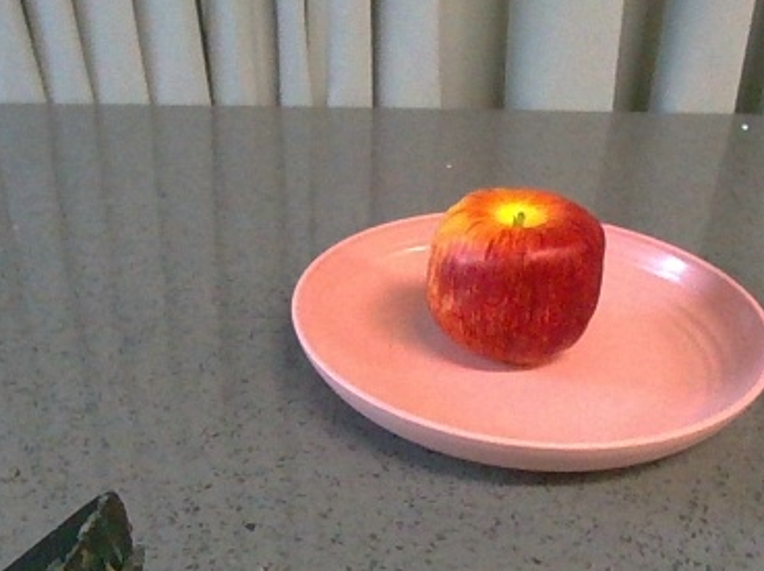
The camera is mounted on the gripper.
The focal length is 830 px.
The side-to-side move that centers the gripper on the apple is four centimetres to the right.
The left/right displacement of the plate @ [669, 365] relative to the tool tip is eleven centimetres to the right.
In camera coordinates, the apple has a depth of thirty-one centimetres.
